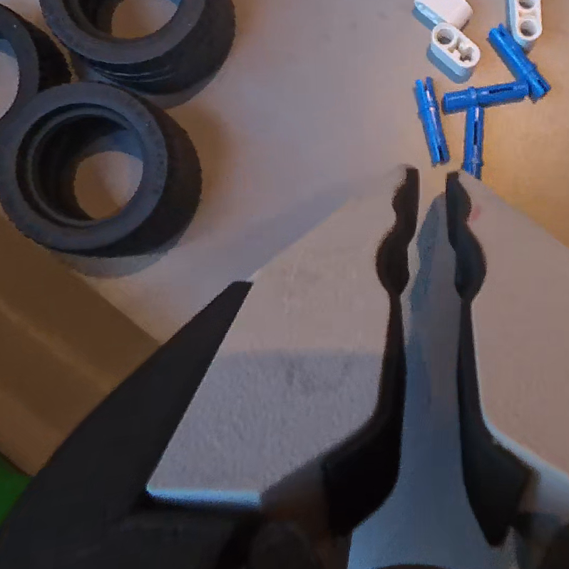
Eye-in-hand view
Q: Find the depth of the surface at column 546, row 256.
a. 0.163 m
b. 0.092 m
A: b
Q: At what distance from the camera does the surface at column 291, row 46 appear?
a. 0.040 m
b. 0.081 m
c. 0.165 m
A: c
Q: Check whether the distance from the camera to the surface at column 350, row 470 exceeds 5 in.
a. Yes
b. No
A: b
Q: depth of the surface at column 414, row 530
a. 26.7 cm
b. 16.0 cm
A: b
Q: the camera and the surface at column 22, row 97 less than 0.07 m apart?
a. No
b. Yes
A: a
